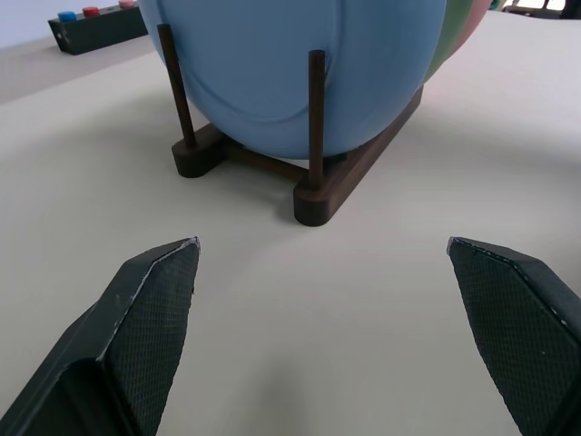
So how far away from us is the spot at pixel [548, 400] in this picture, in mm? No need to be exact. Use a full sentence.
The distance between the lens and the spot at pixel [548, 400] is 63 mm.
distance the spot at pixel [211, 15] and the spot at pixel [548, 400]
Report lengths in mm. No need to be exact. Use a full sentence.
A straight line from the spot at pixel [211, 15] to the spot at pixel [548, 400] would be 193 mm long.
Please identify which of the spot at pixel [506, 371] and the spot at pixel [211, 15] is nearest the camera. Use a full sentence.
Between the spot at pixel [506, 371] and the spot at pixel [211, 15], the lens is nearest to the spot at pixel [506, 371].
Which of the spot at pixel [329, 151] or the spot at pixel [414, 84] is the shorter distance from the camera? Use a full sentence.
Out of the spot at pixel [329, 151] and the spot at pixel [414, 84], closest to the camera is the spot at pixel [414, 84].
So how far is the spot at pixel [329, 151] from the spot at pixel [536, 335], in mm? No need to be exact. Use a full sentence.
The direct distance between the spot at pixel [329, 151] and the spot at pixel [536, 335] works out to 153 mm.
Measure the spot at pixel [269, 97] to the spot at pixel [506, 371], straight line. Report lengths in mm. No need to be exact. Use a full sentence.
The estimated distance from the spot at pixel [506, 371] to the spot at pixel [269, 97] is 162 mm.
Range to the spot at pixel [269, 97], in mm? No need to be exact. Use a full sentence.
The distance from the camera to the spot at pixel [269, 97] is 191 mm.
